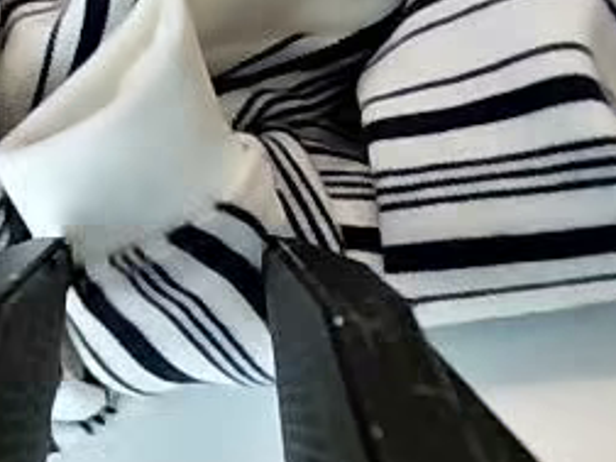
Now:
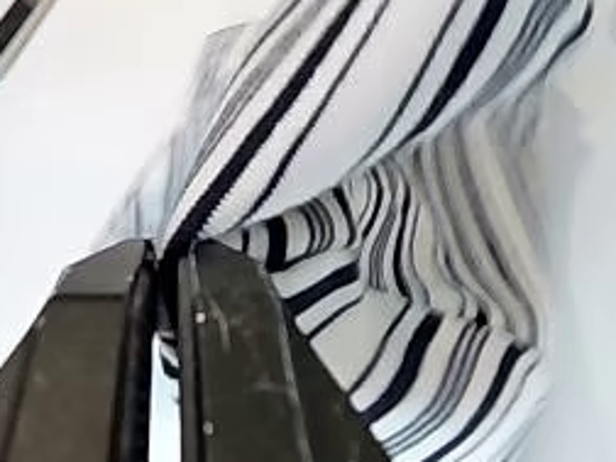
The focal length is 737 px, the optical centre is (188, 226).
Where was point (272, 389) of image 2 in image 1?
on the gripper
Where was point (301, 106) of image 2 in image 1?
moved
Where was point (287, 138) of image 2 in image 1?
moved
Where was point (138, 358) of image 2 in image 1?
on the gripper
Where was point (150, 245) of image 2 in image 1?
on the gripper
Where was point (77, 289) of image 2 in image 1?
on the gripper
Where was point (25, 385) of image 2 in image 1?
on the gripper
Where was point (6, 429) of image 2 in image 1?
on the gripper
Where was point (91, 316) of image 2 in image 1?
on the gripper
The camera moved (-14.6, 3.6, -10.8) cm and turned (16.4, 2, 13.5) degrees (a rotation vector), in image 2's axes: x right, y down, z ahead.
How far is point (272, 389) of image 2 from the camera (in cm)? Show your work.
Same point in image 1: it moves with the camera, so can't triangulate
Estimated depth ≈ 6.6 cm
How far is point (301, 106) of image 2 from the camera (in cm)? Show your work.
Same point in image 1: it moved, so can't triangulate
Estimated depth ≈ 10.3 cm
